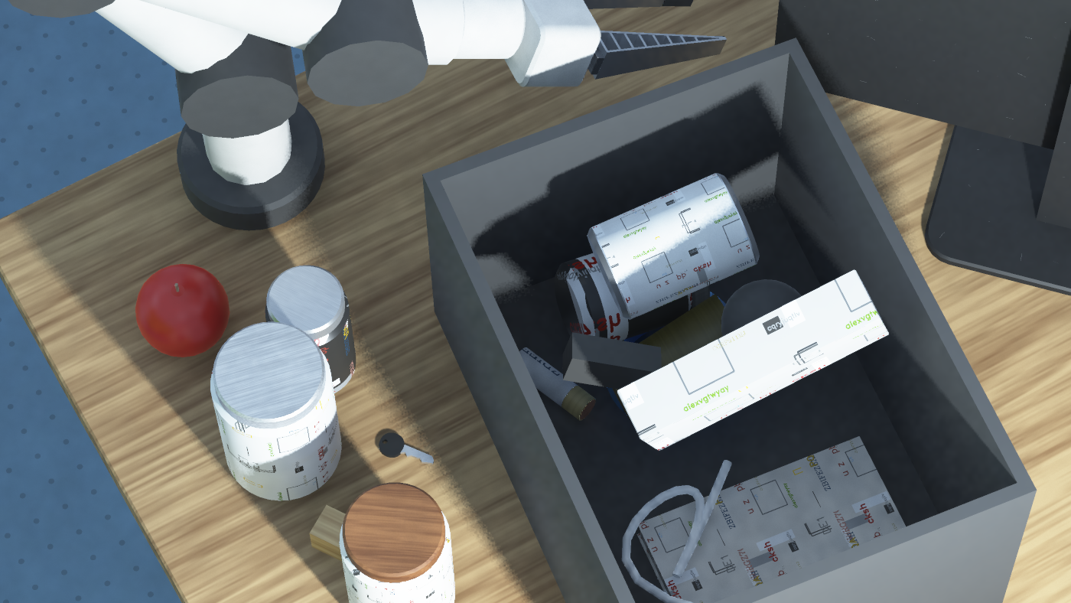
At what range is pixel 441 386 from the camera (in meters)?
2.551

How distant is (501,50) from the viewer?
2447 millimetres

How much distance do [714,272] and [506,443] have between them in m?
0.212

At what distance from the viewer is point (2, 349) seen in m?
3.394

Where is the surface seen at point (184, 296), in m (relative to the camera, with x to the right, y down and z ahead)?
(-0.270, -0.004, 2.515)

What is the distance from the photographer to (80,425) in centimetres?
335.2

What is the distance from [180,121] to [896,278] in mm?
1328

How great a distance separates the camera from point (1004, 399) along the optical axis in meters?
2.540

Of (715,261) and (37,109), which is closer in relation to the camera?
(715,261)

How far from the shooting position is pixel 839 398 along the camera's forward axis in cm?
253.9

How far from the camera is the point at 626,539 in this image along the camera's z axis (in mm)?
2445

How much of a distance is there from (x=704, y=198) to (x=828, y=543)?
11.24 inches

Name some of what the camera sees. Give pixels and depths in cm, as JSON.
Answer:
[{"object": "block", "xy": [328, 532], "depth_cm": 246.7}]

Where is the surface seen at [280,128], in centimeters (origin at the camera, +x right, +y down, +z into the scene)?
(-20.0, -13.6, 255.4)

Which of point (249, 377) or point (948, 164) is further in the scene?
point (948, 164)

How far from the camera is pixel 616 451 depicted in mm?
2520

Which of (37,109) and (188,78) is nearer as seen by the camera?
(188,78)

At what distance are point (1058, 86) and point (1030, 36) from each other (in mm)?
66
